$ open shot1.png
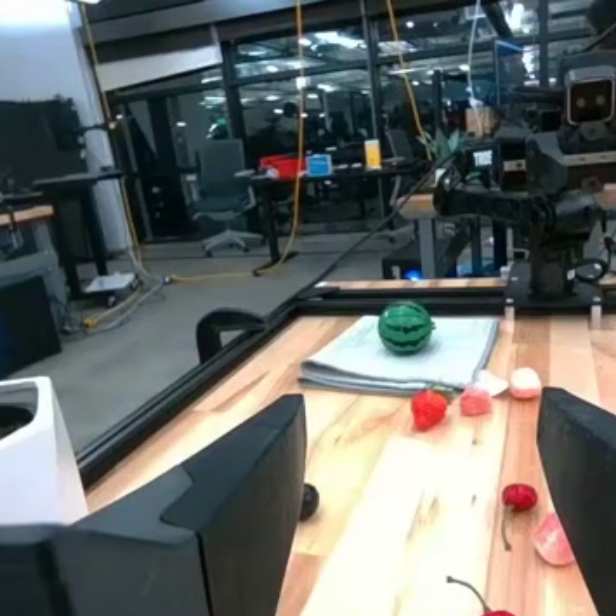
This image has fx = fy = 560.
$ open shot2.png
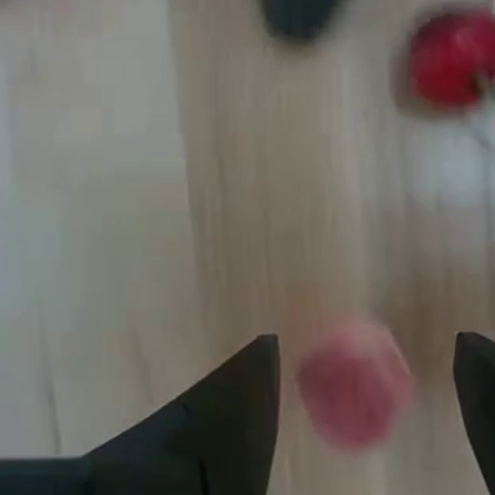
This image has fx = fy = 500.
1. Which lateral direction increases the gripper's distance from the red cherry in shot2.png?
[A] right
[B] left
B
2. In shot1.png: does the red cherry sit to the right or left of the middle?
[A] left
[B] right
B
